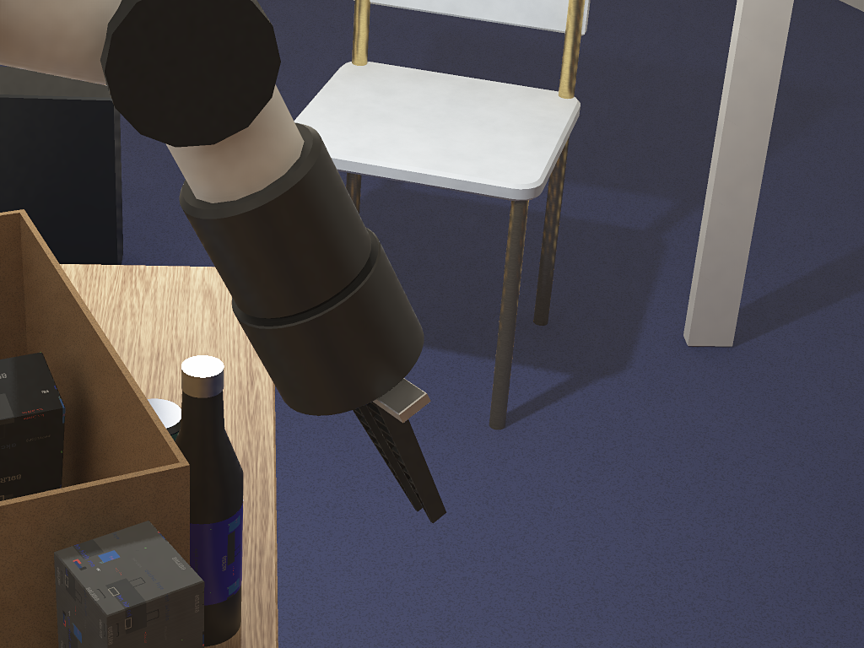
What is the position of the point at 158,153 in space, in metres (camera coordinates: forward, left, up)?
(3.830, 0.605, 0.377)

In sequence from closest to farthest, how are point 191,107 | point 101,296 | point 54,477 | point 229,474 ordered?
point 191,107 → point 229,474 → point 54,477 → point 101,296

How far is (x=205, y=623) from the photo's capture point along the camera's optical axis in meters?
1.306

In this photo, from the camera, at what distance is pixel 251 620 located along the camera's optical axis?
4.419ft

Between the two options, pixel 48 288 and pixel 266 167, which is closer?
pixel 266 167

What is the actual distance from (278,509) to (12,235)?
4.352 feet

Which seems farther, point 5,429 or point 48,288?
point 48,288

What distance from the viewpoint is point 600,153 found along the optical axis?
399.2cm

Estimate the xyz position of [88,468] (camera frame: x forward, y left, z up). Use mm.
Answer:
(1373, 272, -115)

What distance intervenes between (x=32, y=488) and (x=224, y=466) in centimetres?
18.5

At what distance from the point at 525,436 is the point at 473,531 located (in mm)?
293

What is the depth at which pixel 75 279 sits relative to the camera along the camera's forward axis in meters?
1.800

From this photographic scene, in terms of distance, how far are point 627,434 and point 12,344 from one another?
164.1 centimetres

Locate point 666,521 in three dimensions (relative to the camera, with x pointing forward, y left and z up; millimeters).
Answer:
(2754, -373, -313)

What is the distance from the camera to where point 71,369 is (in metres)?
1.366

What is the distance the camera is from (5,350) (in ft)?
4.887

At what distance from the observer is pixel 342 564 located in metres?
2.601

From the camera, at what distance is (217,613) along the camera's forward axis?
130.5cm

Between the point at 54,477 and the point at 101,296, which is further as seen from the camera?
the point at 101,296

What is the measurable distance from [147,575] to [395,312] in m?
0.342

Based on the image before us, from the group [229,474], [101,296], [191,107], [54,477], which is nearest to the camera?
[191,107]

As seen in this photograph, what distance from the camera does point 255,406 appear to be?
161.3 centimetres

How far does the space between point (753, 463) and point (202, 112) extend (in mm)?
2314
